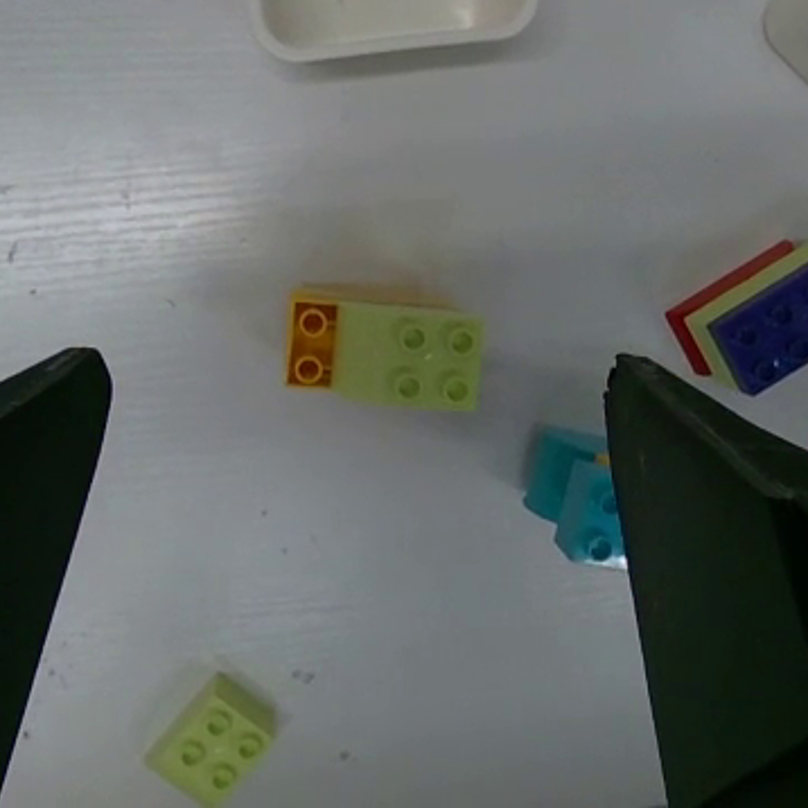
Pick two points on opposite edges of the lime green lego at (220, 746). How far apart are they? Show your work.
Real span ≈ 3.6 cm
Endpoints: (183, 714), (250, 771)
Apparent span = √((250 − 183)² + (771 − 714)²) = 88 px
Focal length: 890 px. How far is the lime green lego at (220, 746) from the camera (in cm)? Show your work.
Depth = focal length × real span ÷ apparent span = 890 × 3.6 ÷ 88 = 36.4 cm
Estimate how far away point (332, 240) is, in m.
0.36
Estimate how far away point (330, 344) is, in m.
0.31
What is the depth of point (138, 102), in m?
0.35
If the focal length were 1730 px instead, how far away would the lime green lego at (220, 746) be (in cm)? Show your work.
Depth = focal length × real span ÷ apparent span = 1730 × 3.6 ÷ 88 = 70.8 cm
